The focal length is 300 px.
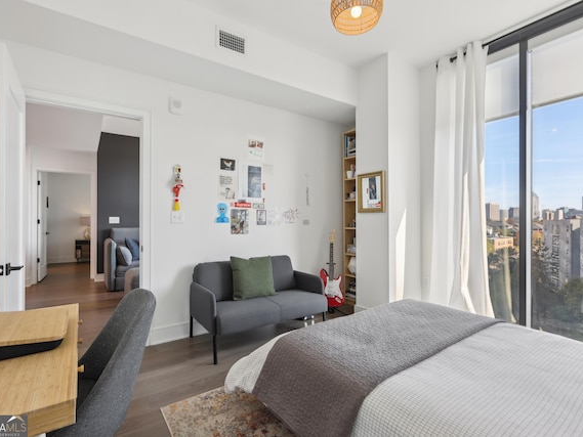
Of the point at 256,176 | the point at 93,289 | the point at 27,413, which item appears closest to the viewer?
the point at 27,413

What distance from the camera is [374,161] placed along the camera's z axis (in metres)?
3.48

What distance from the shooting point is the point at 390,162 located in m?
3.33

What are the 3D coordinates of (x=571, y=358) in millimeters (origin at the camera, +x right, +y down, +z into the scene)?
(1342, 673, 1453)

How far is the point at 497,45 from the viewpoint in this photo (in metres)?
3.02

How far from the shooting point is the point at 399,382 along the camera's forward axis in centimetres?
125

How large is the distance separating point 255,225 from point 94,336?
196cm

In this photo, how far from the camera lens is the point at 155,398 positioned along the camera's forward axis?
2.01 metres

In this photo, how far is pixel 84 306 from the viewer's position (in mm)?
4013

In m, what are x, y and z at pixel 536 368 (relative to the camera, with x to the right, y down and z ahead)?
(1.10, 0.68, 1.36)

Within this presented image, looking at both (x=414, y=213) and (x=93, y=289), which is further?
(x=93, y=289)

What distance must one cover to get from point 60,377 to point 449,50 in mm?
4033

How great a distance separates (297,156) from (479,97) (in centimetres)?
204

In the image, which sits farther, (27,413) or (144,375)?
(144,375)

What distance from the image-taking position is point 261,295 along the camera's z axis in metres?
3.07

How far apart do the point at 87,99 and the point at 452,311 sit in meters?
3.34

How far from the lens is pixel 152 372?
2.36 m

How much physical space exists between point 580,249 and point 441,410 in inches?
97.8

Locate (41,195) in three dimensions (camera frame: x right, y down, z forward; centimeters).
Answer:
(-540, -49, 648)

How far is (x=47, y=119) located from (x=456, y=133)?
521 cm

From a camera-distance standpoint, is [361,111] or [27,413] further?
[361,111]

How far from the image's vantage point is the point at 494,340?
167 cm

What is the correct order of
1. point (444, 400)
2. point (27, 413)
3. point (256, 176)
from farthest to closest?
1. point (256, 176)
2. point (444, 400)
3. point (27, 413)
